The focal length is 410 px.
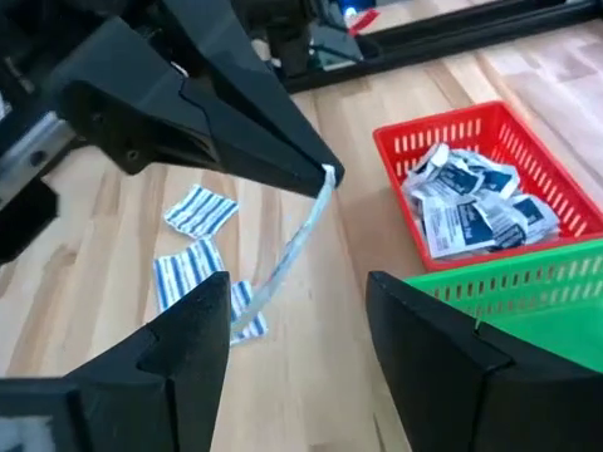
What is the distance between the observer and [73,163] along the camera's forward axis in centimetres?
52.9

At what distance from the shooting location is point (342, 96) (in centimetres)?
50.8

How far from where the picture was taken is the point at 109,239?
418 mm

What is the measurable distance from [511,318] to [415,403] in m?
0.239

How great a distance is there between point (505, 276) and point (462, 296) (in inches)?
1.10

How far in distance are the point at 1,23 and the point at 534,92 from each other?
47.7 cm

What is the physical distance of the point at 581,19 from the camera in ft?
1.677

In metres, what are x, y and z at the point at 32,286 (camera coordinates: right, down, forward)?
(-0.274, 0.062, 0.393)

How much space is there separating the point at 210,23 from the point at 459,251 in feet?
0.725

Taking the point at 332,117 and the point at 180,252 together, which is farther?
the point at 332,117

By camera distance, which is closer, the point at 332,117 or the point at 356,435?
the point at 356,435

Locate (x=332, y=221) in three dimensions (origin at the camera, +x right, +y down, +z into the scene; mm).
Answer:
(27, -4, 380)

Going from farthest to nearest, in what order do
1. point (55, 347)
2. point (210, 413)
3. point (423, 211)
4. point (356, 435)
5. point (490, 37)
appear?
point (490, 37) > point (55, 347) > point (423, 211) > point (356, 435) > point (210, 413)

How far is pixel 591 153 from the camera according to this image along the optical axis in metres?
0.376

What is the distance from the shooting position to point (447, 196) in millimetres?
305

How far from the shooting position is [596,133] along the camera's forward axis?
390 millimetres

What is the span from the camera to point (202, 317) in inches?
3.02

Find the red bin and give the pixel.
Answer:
(499, 163)
